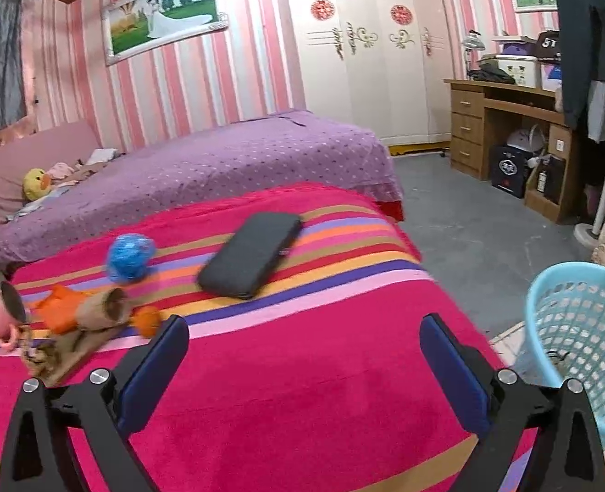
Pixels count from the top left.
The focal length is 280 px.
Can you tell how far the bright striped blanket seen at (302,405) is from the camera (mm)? Roughly 174mm.
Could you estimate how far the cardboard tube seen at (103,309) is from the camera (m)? Roughly 0.226m.
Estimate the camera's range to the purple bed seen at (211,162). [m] Roughly 0.998m.
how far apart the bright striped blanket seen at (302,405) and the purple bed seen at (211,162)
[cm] Roughly 98.8cm.
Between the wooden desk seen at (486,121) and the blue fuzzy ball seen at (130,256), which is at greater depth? The wooden desk.
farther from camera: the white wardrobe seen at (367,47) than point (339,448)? Yes.
